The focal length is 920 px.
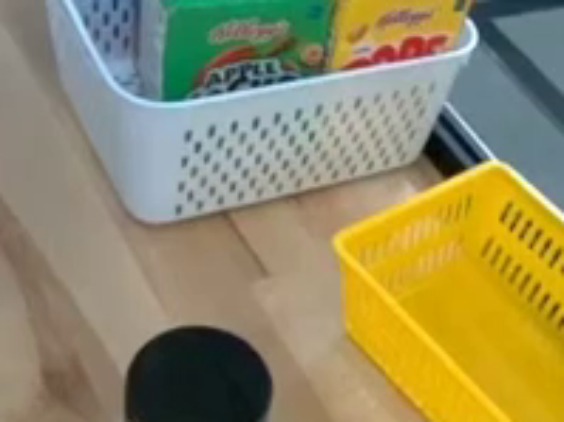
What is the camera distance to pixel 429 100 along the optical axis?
480 mm

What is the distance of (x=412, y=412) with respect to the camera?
0.41 metres

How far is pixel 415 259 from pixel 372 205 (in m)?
0.06

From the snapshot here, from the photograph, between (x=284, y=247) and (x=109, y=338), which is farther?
(x=284, y=247)

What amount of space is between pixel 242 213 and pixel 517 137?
154.5 centimetres

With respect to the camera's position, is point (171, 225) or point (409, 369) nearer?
point (409, 369)

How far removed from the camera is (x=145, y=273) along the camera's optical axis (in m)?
0.45

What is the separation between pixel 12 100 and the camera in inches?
20.49

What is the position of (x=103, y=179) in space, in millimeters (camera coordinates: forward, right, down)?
(488, -89, -14)

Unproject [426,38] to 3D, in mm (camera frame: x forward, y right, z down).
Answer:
(450, 70, -81)

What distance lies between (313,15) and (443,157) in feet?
0.47

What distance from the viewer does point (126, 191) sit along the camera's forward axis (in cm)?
45.9

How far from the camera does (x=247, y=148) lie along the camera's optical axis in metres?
0.45

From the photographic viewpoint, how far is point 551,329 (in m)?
0.44

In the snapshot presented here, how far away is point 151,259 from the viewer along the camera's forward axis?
0.46 metres

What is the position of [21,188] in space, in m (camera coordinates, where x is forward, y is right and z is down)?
(0.477, -0.127, -0.009)

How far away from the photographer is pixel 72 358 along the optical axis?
16.14 inches

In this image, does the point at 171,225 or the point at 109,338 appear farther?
the point at 171,225

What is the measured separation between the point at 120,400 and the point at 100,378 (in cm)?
1.5

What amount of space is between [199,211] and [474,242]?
0.14 metres
